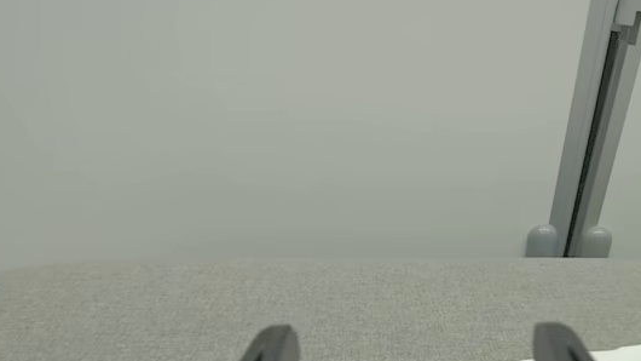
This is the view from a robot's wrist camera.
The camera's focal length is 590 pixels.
* **the spot at pixel <266, 68> z distance from camera (centimetres):** 72.7
* **the spot at pixel <119, 292> depth estimate (centimetres):** 43.0
* **camera depth of the spot at pixel <84, 127> (centimetres):** 77.6
* **point-to-point distance the spot at pixel <119, 292>–the spot at pixel <513, 4> (centimetres):** 50.0
* **the spot at pixel <520, 247> observed depth (centimetres):** 77.9
* **the spot at pixel <287, 264> compared to the spot at pixel <589, 30>, nearer:** spot at pixel <287, 264>
* **the spot at pixel <513, 4> z distance from camera (centimetres):** 66.8
